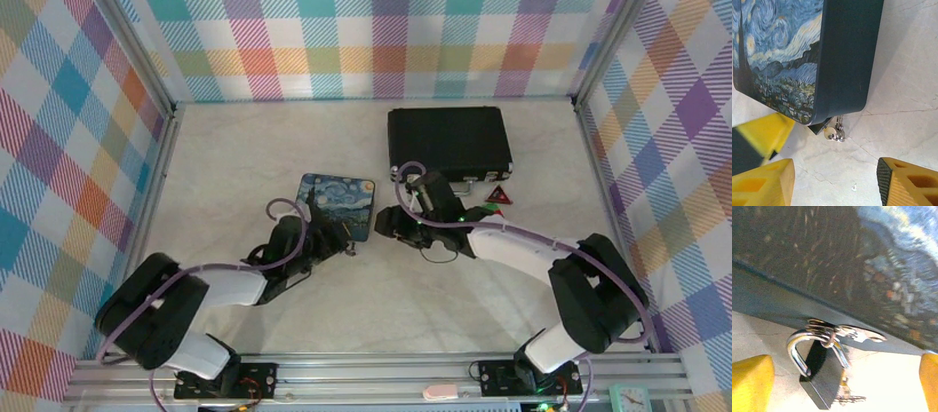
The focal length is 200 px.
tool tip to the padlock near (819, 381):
1in
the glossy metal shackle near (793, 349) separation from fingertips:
1in
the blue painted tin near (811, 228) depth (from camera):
2in
